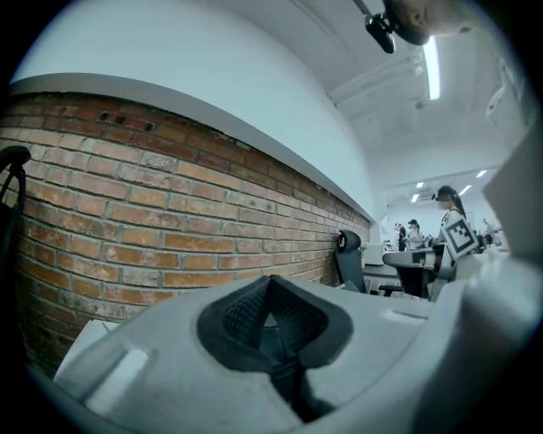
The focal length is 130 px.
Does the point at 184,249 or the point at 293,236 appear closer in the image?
the point at 184,249

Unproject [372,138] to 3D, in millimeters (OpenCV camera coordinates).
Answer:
(2060, -1544, 1954)

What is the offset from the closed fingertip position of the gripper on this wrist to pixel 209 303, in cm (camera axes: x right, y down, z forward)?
(-4.6, 0.1, -4.4)

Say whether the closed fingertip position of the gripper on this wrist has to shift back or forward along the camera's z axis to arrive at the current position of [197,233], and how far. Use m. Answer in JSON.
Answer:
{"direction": "forward", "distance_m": 0.258}

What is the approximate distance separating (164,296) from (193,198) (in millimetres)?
314

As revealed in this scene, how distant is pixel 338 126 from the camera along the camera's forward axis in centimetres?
107.6

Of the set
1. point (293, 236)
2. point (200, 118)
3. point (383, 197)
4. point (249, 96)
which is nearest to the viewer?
point (200, 118)

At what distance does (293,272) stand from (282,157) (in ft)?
1.864

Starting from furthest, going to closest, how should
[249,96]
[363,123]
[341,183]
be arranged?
[363,123] → [341,183] → [249,96]

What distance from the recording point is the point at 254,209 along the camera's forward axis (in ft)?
1.700

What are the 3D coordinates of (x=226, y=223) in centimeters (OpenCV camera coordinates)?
(-15.7, 3.0, 43.4)

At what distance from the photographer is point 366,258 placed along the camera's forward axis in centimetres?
127.6

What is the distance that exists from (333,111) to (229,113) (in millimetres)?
1388

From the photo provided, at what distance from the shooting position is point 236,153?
48.4 cm

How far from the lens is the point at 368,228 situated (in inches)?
80.86

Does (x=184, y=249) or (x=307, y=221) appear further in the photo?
(x=307, y=221)

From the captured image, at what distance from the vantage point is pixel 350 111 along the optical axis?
1535mm

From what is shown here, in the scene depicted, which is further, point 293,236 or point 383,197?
point 383,197

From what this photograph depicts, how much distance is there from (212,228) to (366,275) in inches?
53.23

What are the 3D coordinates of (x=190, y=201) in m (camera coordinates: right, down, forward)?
(-0.253, -0.042, 0.364)

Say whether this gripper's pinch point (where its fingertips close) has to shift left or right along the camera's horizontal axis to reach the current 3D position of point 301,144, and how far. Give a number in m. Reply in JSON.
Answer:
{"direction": "right", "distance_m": 0.136}

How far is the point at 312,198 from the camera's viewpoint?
0.811m

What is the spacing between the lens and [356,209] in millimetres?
1309

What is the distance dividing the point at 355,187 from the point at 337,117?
85.3cm

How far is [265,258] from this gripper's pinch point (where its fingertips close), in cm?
43.4

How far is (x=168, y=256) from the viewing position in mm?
304

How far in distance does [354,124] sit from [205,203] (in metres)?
2.701
